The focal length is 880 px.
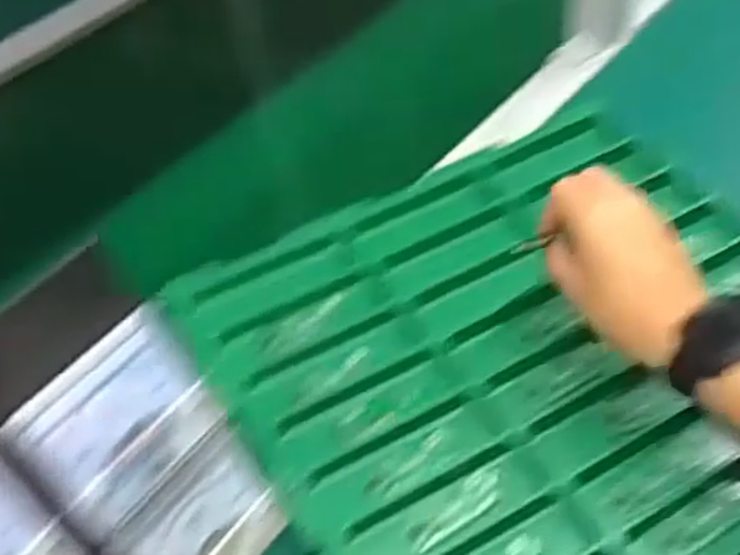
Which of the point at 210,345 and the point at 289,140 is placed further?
the point at 289,140

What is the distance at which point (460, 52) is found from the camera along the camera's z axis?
32.19 inches

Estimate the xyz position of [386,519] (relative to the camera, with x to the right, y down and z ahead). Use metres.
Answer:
(0.009, 0.129, 0.465)

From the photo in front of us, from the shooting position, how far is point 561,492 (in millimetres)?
464

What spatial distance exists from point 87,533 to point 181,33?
806mm

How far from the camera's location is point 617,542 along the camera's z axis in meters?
0.433

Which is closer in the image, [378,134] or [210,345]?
[210,345]

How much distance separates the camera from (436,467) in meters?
0.487

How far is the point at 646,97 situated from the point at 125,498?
91.9 centimetres

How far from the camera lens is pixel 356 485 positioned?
48.1 cm

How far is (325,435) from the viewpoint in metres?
0.507

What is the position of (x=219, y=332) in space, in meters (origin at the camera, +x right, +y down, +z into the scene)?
(-0.096, 0.036, 0.574)

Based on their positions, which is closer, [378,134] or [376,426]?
[376,426]

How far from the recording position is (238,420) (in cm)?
51.0

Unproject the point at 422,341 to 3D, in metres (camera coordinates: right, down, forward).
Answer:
(0.033, 0.040, 0.553)

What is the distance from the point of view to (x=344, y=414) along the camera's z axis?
1.700ft

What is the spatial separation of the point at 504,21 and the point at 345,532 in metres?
0.517

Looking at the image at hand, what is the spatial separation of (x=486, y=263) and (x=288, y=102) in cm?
33.6

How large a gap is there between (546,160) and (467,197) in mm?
70

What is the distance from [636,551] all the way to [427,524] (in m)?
0.110

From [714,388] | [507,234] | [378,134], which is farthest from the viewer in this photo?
[378,134]

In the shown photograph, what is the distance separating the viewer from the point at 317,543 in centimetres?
45.2

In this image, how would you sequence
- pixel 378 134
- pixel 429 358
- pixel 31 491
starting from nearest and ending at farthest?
pixel 31 491, pixel 429 358, pixel 378 134
